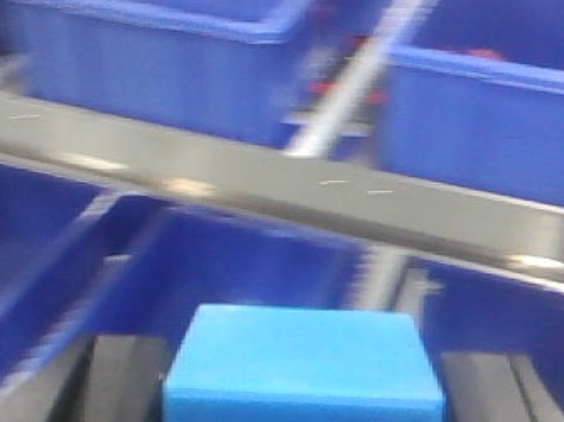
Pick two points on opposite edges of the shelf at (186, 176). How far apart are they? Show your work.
Real span ≈ 7.7 cm
Opposite edges: (182, 200), (195, 134)
Span in pixels = √((195 − 182)² + (200 − 134)²) = 67 px
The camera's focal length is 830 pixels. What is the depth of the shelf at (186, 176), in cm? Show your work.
Distance = focal length × real span / span in pixels = 830 × 7.7 / 67 = 95.4 cm
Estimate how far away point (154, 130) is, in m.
0.93
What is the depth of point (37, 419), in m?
0.09
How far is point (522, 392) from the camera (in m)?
0.11
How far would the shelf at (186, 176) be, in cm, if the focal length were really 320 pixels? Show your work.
Distance = focal length × real span / span in pixels = 320 × 7.7 / 67 = 36.8 cm
